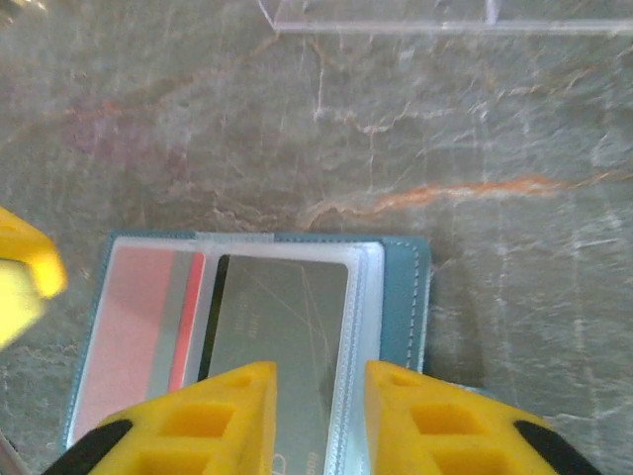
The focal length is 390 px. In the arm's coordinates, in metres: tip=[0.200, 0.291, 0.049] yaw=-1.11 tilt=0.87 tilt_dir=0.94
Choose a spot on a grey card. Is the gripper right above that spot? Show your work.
Grey card: pixel (280, 312)
Spot straight below the gripper: (362, 374)
Gap right in the picture ≈ -0.028 m
Gap up in the picture ≈ 0.018 m
Picture right, in the arm's axes = (cos(yaw), sin(yaw)) = (cos(-1.11), sin(-1.11)) = (0.445, -0.896)
Picture up, in the arm's axes = (-sin(yaw), cos(yaw)) = (0.896, 0.445)
Move = gap right × picture right + gap up × picture up = -0.028 × (0.445, -0.896) + 0.018 × (0.896, 0.445) = (0.004, 0.033) m
Target = tip + move = (0.200, 0.291) + (0.004, 0.033) = (0.204, 0.324) m
Length of the move = √(0.004² + 0.033²) = 0.033 m
Lined up (within 0.02 m)? 0.033 ≥ 0.02, so no
